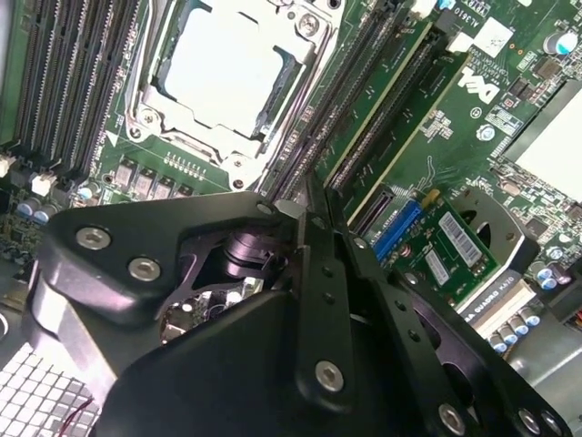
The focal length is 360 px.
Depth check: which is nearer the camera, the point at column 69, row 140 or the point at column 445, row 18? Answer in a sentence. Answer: Of the point at column 69, row 140 and the point at column 445, row 18, the one in front from the camera's view is the point at column 445, row 18.
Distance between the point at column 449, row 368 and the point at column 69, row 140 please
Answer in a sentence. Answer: Going straight from the point at column 449, row 368 to the point at column 69, row 140 covers 19.1 cm.
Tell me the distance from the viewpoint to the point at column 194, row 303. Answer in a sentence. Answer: Measured from the camera, the point at column 194, row 303 is 22.3 cm away.
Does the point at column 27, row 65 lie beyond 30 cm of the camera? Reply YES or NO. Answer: NO
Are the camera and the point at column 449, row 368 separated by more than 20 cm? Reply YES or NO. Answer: NO
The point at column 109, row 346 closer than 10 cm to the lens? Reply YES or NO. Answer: YES
